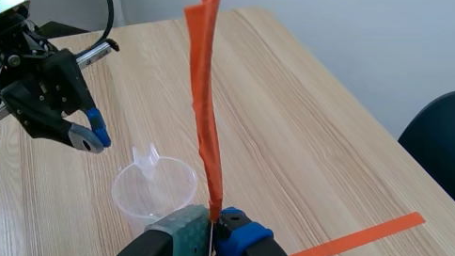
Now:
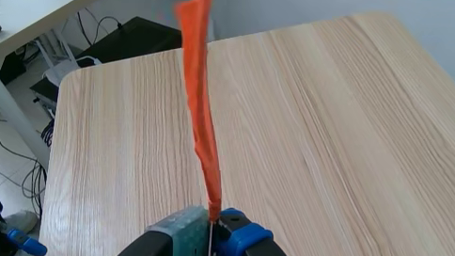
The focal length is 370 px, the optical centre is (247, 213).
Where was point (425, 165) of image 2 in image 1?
[289, 99]
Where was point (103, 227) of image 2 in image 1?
[50, 151]
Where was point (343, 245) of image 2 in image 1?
[234, 147]
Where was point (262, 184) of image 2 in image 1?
[175, 117]
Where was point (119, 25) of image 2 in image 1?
[36, 28]
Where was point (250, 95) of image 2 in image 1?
[161, 62]
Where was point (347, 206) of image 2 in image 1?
[236, 126]
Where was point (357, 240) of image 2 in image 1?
[244, 144]
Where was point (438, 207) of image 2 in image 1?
[298, 122]
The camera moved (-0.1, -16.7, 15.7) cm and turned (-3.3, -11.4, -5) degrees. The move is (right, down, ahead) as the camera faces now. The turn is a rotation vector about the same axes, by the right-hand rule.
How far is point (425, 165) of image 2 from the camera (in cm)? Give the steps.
Match in image 1: (289, 99)
Lens distortion: small
With the camera's turn undone = (289, 99) rotated by (3.3, 11.4, 5) degrees = (380, 77)
Shift in y = 77 - 165 = -88 px
Pixels from centre = 77 - 213 = -136 px
Depth = (focal length · move down - pixels from centre · move ahead) / shift = (370 · (-16.7) - (-136) · 15.7) / (-88) = (-6179 - (-2135.2)) / (-88) = -4043.8 / (-88) = 46.0 cm
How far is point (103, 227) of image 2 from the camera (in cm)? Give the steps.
Match in image 1: (50, 151)
Lens distortion: small
With the camera's turn undone = (50, 151) rotated by (3.3, 11.4, 5) degrees = (141, 122)
Shift in y = 122 - 227 = -105 px
Pixels from centre = 122 - 213 = -91 px
Depth = (focal length · move down - pixels from centre · move ahead) / shift = (370 · (-16.7) - (-91) · 15.7) / (-105) = (-6179 - (-1428.7)) / (-105) = -4750.3 / (-105) = 45.2 cm
